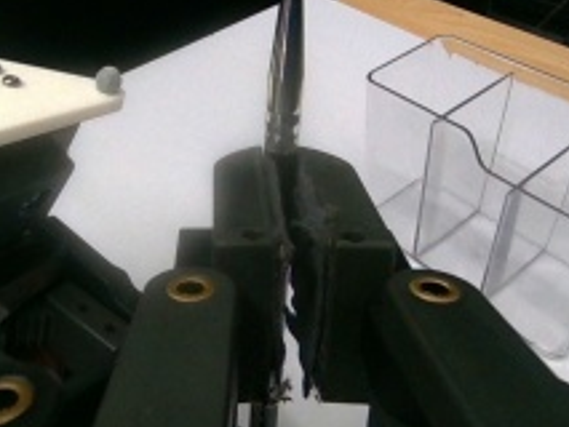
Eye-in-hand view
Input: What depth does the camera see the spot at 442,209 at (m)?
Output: ~0.293 metres
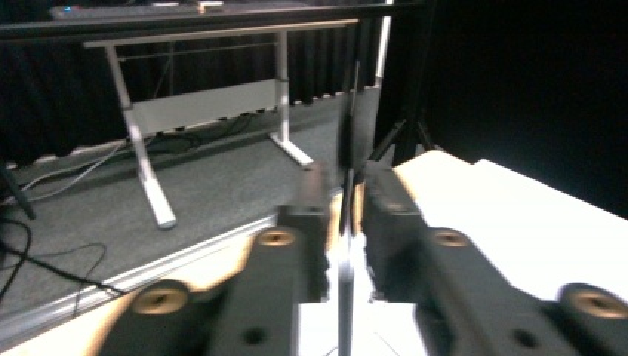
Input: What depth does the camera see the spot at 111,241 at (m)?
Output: ~1.265 metres
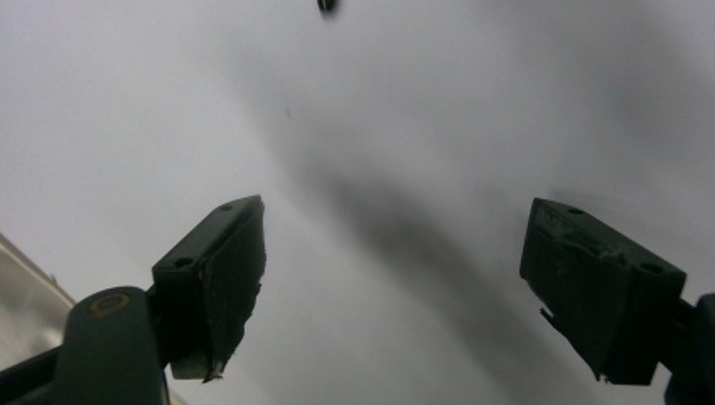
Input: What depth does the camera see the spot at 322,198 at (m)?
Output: ~0.127 metres
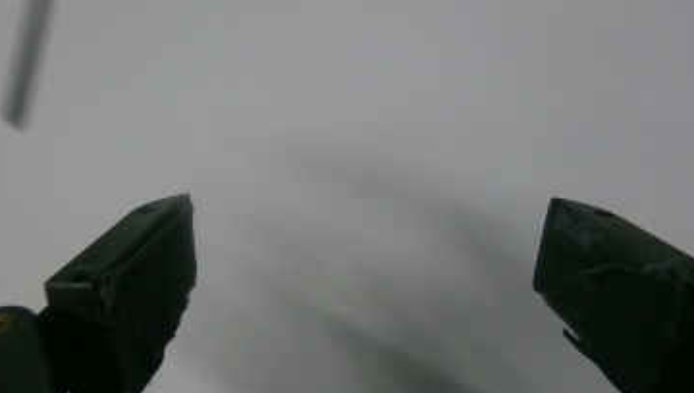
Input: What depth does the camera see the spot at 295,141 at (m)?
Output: ~0.174 metres
